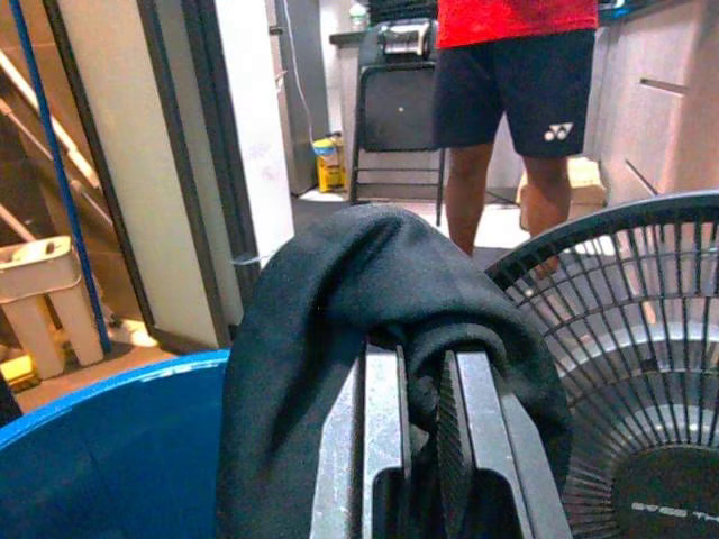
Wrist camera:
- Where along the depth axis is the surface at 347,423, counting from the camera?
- approx. 2.9 in
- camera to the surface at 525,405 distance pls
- approx. 3.9 in
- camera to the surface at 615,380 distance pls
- approx. 10.1 in
